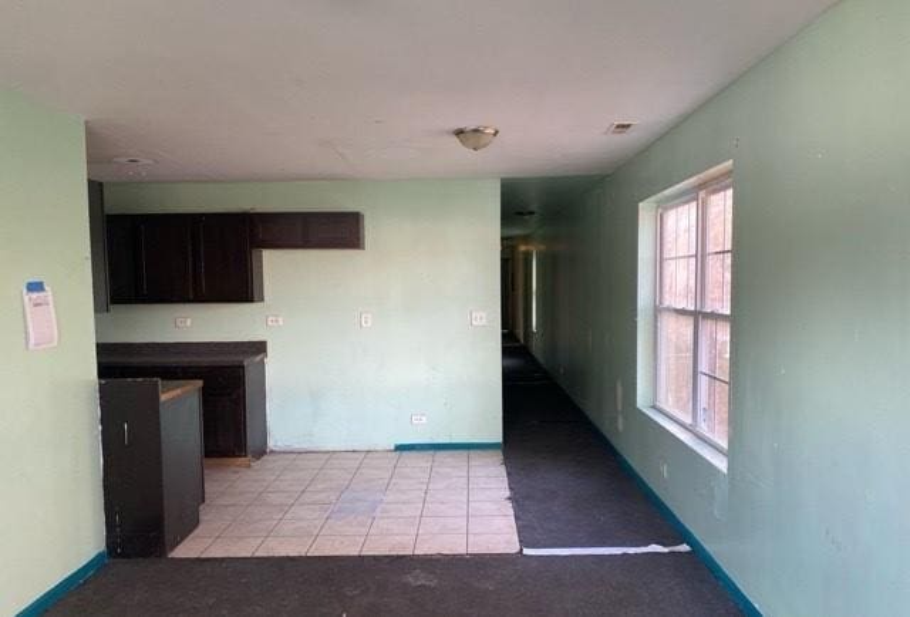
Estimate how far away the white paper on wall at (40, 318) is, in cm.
254.5
